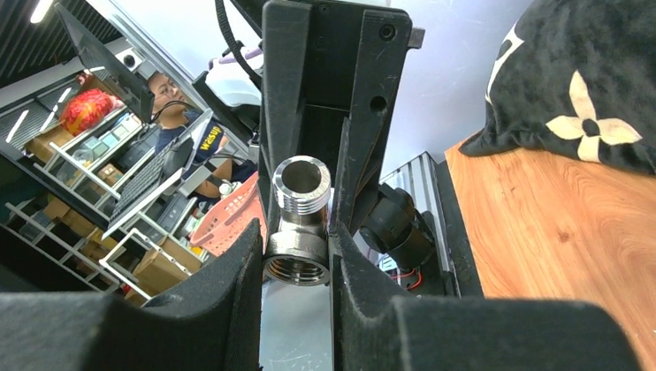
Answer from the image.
Q1. Let me know the depth of the spot at (454, 275).
A1. 56.4 centimeters.

Q2. Which of the spot at (164, 180) and the spot at (605, 113) is at the greater distance from the camera?
A2. That would be the spot at (164, 180).

Q3. What's the straight distance from the spot at (340, 152) over to the spot at (493, 230)?
A3. Looks like 44.1 centimeters.

Q4. Camera distance of the spot at (340, 152)?
A4. It's roughly 20.0 centimeters from the lens.

Q5. Give me the depth of the spot at (64, 181).
A5. Somewhere near 406.6 centimeters.

Q6. Which is farther from the spot the photo was taken from, the spot at (305, 236) or the spot at (493, 230)?
A6. the spot at (493, 230)

